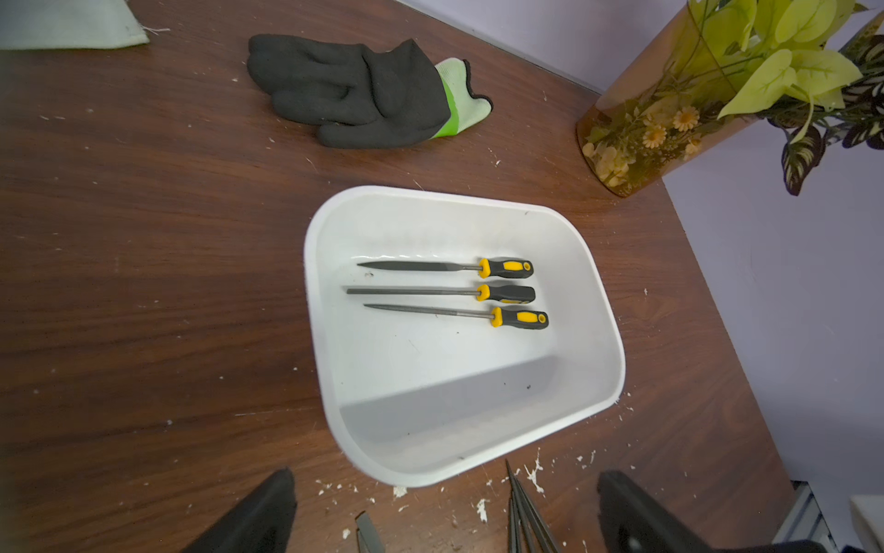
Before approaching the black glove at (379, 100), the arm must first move 0.058 m left and 0.112 m up.
